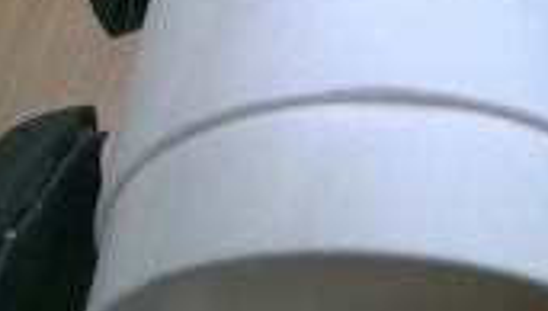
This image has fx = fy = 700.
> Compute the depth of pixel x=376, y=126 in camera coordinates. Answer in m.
0.062 m
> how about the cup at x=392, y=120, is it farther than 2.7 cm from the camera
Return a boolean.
True
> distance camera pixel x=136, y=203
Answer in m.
0.070 m
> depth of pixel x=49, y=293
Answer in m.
0.080 m
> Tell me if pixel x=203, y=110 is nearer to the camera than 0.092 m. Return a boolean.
True
